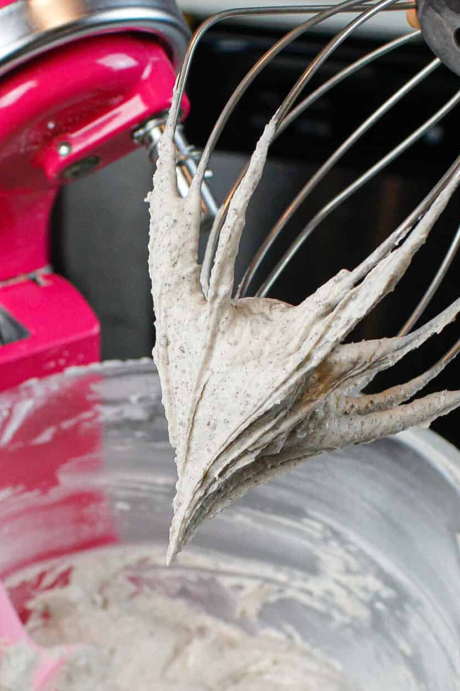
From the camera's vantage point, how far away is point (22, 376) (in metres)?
0.70

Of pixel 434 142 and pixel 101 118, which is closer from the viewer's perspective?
pixel 101 118

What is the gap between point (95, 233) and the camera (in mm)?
1755

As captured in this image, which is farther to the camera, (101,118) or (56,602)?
(56,602)

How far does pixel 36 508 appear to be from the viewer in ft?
2.44

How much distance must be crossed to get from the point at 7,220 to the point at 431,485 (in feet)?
0.91

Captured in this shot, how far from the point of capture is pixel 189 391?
0.49 metres

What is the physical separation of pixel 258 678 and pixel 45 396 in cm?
20

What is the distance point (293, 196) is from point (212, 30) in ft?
0.76

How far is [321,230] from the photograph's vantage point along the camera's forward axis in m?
1.70

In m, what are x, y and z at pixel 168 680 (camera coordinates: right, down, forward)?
(-0.03, 0.19, 0.70)

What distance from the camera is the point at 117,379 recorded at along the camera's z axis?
72cm

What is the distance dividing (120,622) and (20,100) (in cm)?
31

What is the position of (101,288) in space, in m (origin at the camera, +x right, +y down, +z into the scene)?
(-0.18, -0.08, 1.80)

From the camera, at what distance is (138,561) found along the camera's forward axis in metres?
0.77

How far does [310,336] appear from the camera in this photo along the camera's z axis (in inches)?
18.3

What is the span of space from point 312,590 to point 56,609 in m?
0.16

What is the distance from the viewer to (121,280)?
5.84 feet

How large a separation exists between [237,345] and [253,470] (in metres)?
0.05

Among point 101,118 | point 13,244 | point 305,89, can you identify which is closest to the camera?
point 101,118

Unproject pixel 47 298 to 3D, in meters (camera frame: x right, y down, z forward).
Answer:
(-0.11, -0.03, 0.73)

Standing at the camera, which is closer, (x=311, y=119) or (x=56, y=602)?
(x=56, y=602)

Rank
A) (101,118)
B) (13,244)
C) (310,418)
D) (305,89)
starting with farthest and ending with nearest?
(305,89), (13,244), (101,118), (310,418)
